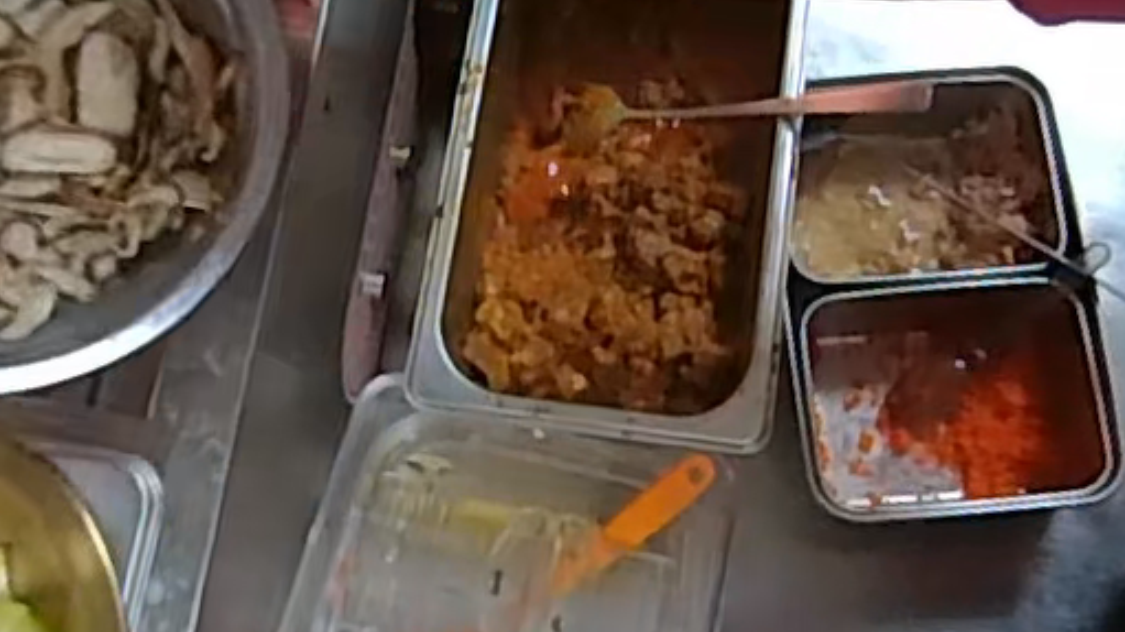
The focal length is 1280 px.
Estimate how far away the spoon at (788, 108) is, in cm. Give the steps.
Edge pixels: (609, 110), (935, 99)
Physical span across the view: about 15.5 cm
Span in the image = sqrt((935 - 609)^2 + (110 - 99)^2) = 326 px
Depth = focal length * physical span / span in the image = 1280 * 15.5 / 326 = 60.9 cm
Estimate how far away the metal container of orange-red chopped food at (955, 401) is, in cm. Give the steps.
Edge pixels: (794, 401), (1113, 401)
Physical span across the view: about 15.5 cm
Span in the image = 1113 - 794 = 319 px
Depth = focal length * physical span / span in the image = 1280 * 15.5 / 319 = 62.2 cm
